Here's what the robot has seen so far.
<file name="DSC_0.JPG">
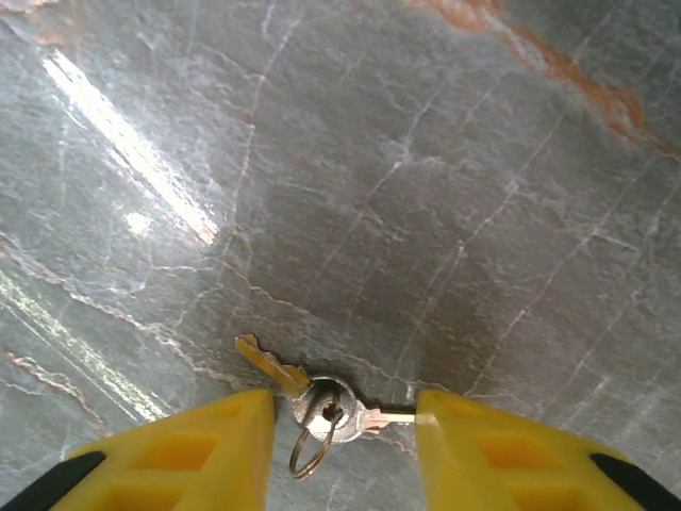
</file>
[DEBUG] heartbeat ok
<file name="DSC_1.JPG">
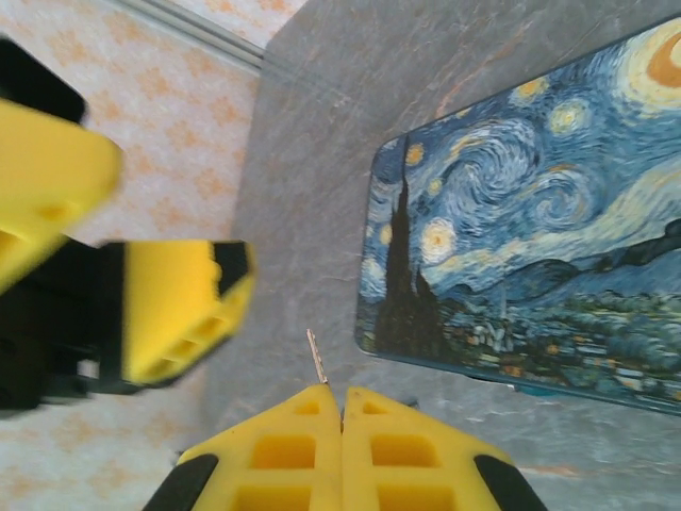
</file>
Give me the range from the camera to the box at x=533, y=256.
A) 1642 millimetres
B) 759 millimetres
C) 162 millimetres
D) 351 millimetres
C
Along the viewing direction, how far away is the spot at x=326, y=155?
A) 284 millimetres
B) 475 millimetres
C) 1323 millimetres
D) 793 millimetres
B
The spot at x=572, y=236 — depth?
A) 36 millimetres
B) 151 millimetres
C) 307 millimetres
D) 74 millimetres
B
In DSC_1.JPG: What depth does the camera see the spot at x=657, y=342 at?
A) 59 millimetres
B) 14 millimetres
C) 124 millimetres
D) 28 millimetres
C
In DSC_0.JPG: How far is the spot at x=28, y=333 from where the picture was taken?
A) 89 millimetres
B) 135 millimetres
A
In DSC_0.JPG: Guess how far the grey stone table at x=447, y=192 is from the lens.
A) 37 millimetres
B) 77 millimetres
B
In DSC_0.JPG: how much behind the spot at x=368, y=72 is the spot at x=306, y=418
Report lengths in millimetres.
22 millimetres
